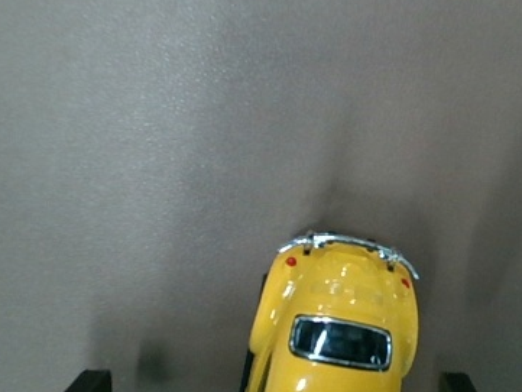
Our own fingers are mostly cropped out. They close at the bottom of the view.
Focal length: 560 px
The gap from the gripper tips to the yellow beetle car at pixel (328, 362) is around 4.2 centimeters.
